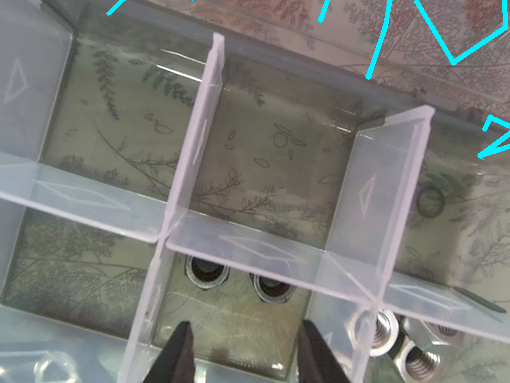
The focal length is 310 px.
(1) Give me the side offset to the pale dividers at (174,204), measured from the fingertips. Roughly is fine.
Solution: 1 in to the left
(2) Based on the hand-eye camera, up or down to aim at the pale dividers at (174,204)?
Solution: up
